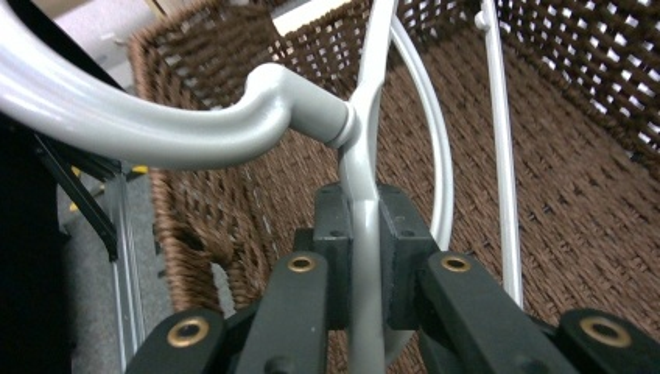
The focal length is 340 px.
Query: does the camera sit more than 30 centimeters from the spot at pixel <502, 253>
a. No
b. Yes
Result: a. No
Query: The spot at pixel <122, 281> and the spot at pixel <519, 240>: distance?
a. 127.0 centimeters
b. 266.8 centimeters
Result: a. 127.0 centimeters
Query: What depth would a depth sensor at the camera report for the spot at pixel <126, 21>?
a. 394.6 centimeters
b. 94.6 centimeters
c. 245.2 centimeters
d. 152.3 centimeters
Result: d. 152.3 centimeters
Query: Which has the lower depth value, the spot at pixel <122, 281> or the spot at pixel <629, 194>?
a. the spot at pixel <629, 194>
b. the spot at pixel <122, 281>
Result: a. the spot at pixel <629, 194>
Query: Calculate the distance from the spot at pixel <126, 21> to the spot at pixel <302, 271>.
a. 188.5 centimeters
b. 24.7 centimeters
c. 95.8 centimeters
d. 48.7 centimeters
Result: a. 188.5 centimeters
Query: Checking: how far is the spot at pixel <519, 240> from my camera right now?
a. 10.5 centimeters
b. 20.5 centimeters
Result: b. 20.5 centimeters
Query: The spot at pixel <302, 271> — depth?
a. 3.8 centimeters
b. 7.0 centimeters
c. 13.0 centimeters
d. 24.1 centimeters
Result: b. 7.0 centimeters
